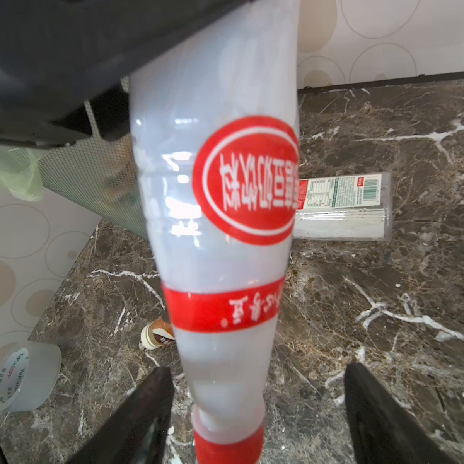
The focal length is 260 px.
Q1. What left/right and up/down correction puts the white bottle at (x=221, y=249) dead ahead of the jaws, in inches?
A1. left 0, up 2

Q2. Work out how far the white bottle at (x=221, y=249) is from the camera's viewpoint. (Unit: inches) Number only.
A2. 3

